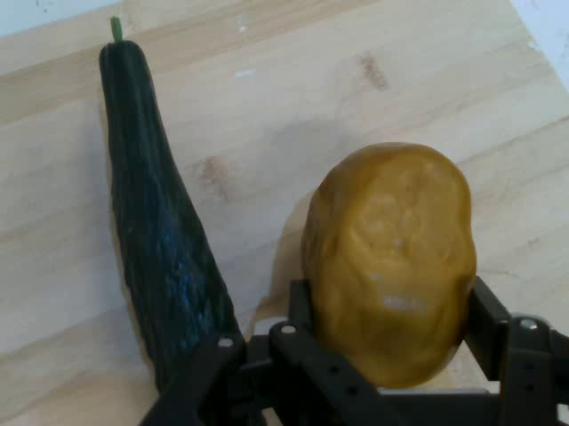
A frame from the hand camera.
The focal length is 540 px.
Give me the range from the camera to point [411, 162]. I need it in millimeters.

It's roughly 170 millimeters from the lens.

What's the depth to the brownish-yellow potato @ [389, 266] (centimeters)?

15.6 centimeters.

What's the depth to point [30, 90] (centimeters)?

24.9 centimeters.

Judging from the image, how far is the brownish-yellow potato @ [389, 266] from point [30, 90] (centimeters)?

Around 18.8 centimeters.

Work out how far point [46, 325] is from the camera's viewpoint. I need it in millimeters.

Estimated at 220 millimeters.

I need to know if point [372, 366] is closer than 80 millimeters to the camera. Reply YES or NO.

NO

